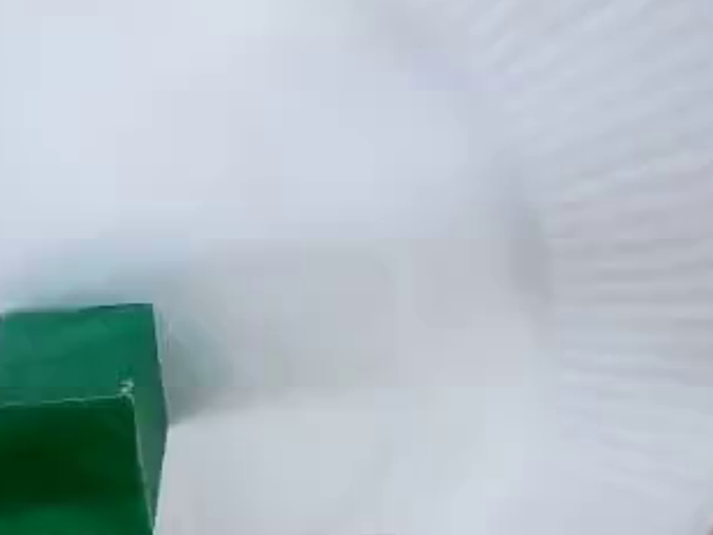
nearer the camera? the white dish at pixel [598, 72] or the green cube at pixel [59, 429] The green cube.
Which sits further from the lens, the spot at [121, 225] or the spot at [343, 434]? The spot at [343, 434].
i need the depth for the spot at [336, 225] 11.6 cm.
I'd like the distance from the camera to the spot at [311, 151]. 11.0 cm.
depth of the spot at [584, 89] 11.2 cm.
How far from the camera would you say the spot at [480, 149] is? 11.5 cm.
